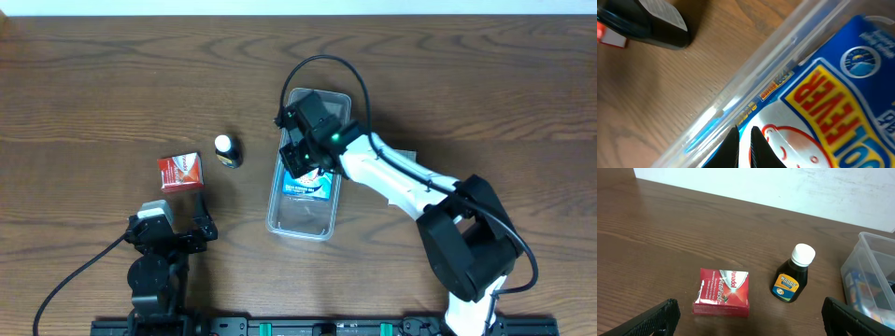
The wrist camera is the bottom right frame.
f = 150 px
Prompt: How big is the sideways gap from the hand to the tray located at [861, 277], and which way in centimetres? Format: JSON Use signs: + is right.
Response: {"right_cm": 21.2}

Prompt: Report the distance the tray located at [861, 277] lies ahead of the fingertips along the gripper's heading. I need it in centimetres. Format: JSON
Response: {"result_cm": 15.8}

